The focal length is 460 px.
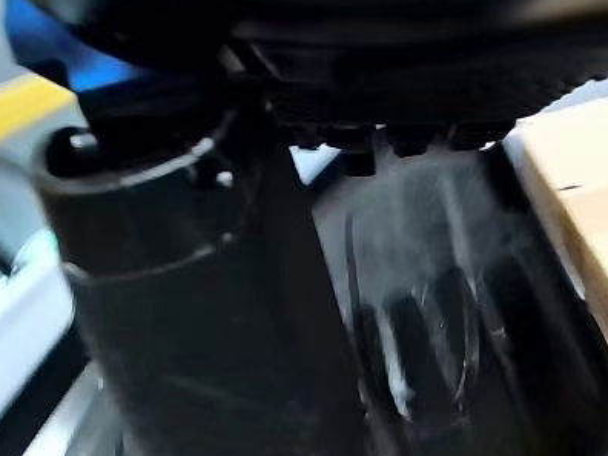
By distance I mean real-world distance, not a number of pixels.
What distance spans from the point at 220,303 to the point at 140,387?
0.02m

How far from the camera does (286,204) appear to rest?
62 millimetres

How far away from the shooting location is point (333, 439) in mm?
68

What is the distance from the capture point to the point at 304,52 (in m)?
0.06

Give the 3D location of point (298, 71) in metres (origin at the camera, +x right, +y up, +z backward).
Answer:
(-0.001, 0.020, -0.059)

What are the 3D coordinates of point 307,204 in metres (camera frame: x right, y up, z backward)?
(0.001, 0.003, -0.066)

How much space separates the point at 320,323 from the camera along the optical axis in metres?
0.07

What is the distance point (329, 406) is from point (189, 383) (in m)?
0.02

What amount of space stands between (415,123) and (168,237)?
0.04m

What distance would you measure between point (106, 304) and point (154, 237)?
0.035 ft

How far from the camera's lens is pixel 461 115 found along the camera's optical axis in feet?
0.23

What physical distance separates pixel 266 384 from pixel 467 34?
0.05 meters

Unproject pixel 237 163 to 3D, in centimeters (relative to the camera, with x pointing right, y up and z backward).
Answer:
(-0.8, 0.7, -5.5)

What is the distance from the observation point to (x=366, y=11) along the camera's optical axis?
0.163 ft

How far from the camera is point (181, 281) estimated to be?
55 mm

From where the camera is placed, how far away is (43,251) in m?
0.33

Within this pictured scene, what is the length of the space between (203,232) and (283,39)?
24 millimetres

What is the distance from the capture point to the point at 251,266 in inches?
2.23
